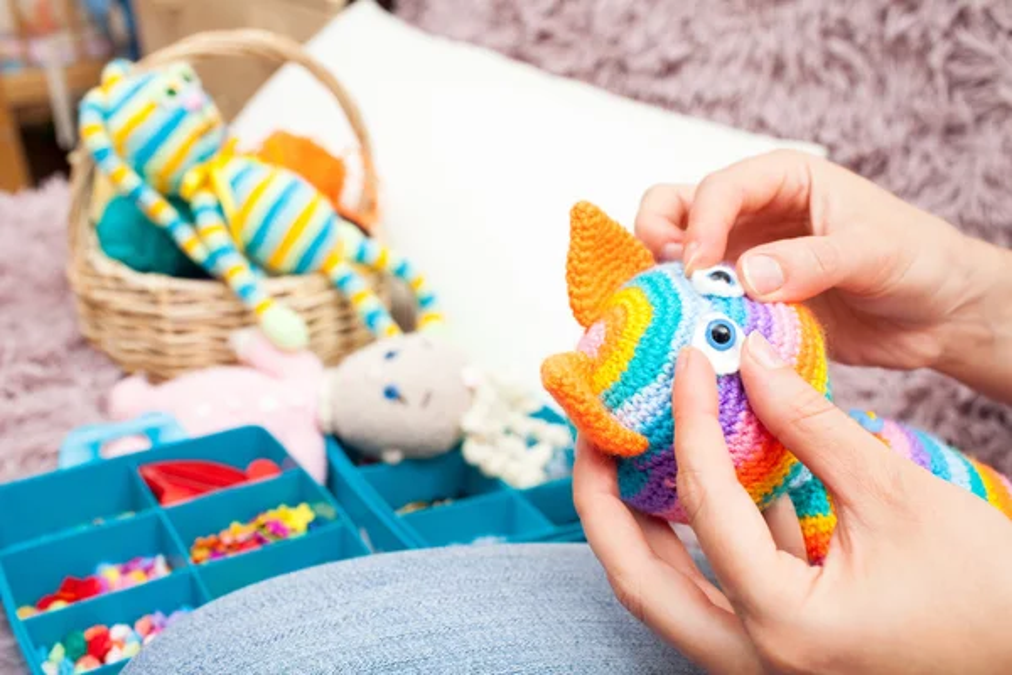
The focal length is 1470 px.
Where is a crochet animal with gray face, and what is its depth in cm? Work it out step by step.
Position in the image: (398, 399)
Edges: (321, 414), (468, 383)
Span in pixels = √((468 − 321)² + (414 − 383)²) = 150 px
True span ≈ 9.7 cm
Depth = focal length × true span / span in pixels = 1470 × 9.7 / 150 = 95.1 cm
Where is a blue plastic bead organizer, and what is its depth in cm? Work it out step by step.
Position in the image: (442, 520)
Edges: (328, 486), (577, 517)
Span in pixels = √((577 − 328)² + (517 − 486)²) = 251 px
True span ≈ 15.8 cm
Depth = focal length × true span / span in pixels = 1470 × 15.8 / 251 = 92.5 cm
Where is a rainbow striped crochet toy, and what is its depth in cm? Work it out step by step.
Position in the image: (231, 198)
Edges: (90, 93), (397, 329)
Span in pixels = √((397 − 90)² + (329 − 93)²) = 387 px
True span ≈ 27.1 cm
Depth = focal length × true span / span in pixels = 1470 × 27.1 / 387 = 102.9 cm
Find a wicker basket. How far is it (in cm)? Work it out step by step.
Position in the image: (203, 307)
Edges: (139, 372), (314, 61)
Span in pixels = √((314 − 139)² + (372 − 61)²) = 357 px
True span ≈ 25.1 cm
Depth = focal length × true span / span in pixels = 1470 × 25.1 / 357 = 103.4 cm
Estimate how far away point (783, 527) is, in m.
0.675
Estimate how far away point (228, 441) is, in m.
0.946
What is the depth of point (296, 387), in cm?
98.3
